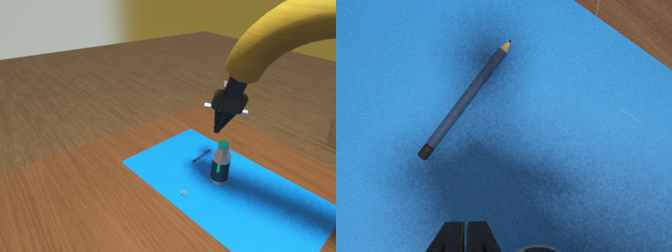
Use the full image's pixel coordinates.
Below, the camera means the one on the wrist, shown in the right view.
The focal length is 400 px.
> Compute the depth of the pen at pixel (463, 101) in camera coordinates.
9.8 inches
> Distance from camera to pixel (482, 147): does it exceed 20 inches? Reply YES or NO.
NO
> Give me the depth of pixel (602, 156).
9.6 inches
> If you measured straight from the pen at pixel (463, 101) to pixel (602, 156) with a ruler, what would you get?
3.6 inches
> Range to pixel (396, 130)?
10.1 inches
